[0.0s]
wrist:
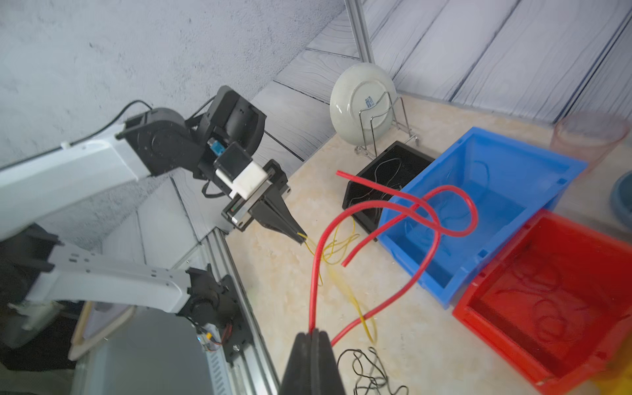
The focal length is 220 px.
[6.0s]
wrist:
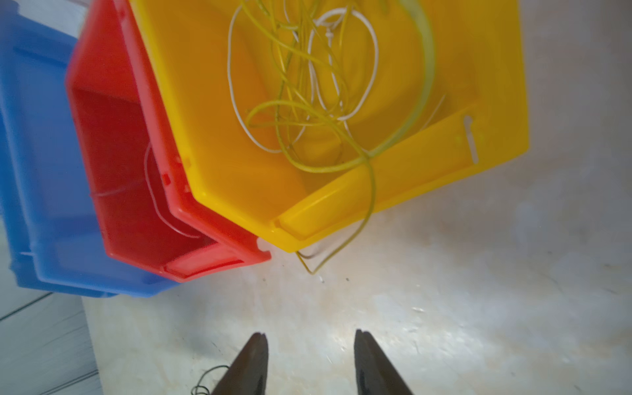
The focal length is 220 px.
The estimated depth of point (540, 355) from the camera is 0.11 metres.
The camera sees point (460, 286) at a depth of 0.12 metres.
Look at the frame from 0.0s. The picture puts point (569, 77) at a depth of 0.38 metres.
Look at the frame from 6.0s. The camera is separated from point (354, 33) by 0.13 metres.
